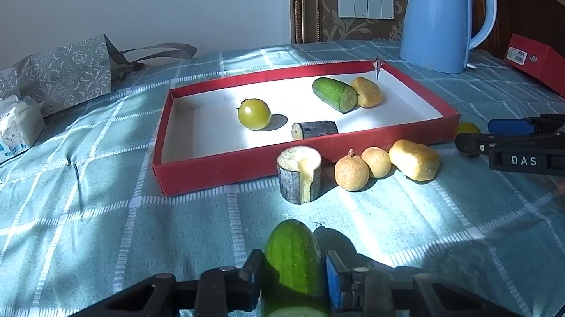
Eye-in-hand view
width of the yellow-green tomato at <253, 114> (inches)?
1.4 in

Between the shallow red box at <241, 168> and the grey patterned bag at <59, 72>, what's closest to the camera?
The shallow red box

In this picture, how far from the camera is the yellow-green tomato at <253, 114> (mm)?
295 mm

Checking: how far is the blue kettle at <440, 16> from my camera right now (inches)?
17.7 in

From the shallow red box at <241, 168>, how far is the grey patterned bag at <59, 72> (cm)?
47.6 cm

